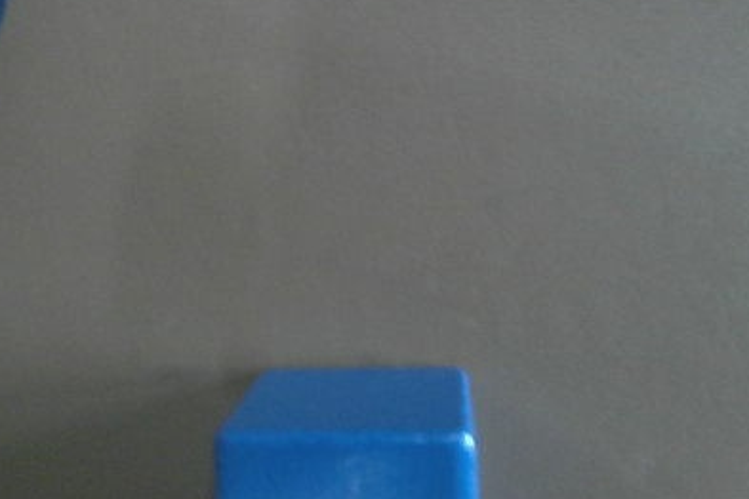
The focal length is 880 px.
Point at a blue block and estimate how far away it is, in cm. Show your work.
Pixel: (347, 467)
Endpoints: (218, 481), (475, 481)
Apparent span = 475 - 218 = 257 px
Physical span: about 5.0 cm
Distance = focal length * physical span / apparent span = 880 * 5.0 / 257 = 17.1 cm
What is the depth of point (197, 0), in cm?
22.0
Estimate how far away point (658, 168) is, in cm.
21.0
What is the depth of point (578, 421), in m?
0.211
